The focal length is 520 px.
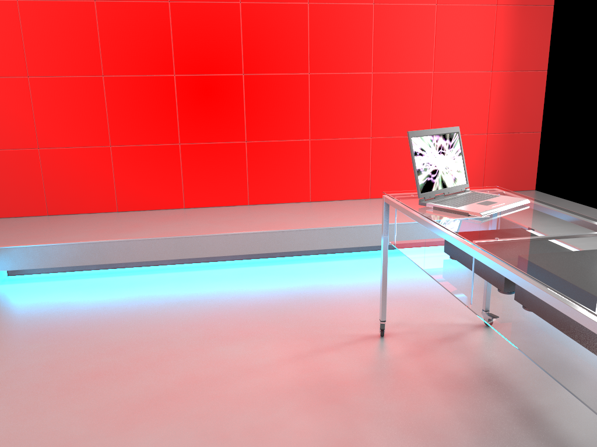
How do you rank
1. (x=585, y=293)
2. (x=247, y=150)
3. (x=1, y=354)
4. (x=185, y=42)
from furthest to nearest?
(x=247, y=150), (x=185, y=42), (x=1, y=354), (x=585, y=293)

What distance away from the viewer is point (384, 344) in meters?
2.36

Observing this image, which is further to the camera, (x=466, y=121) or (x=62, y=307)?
(x=466, y=121)

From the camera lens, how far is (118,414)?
1884 millimetres

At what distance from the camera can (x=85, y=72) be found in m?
3.66

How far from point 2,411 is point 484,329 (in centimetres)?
208

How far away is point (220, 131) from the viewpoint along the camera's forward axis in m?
3.92

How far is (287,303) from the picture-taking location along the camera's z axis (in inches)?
112

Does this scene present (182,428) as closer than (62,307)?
Yes

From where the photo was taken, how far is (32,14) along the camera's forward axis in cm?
352

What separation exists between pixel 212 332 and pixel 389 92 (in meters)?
2.48

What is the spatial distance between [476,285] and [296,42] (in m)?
2.69

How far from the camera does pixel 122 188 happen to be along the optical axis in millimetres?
3905

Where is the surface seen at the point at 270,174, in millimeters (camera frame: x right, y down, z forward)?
(-223, -388, 4070)

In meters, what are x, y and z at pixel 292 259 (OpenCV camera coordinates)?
(-0.04, 0.25, 3.55)

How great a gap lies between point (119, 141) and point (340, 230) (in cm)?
177

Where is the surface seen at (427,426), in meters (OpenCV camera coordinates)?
(0.44, 0.70, 1.79)

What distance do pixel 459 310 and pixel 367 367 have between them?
786 millimetres

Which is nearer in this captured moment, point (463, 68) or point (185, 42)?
point (185, 42)

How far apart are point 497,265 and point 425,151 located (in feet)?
2.47

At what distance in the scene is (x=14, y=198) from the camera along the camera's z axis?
379 centimetres

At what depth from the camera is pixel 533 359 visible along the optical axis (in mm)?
1281

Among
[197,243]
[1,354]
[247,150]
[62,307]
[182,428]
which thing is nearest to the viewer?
[182,428]
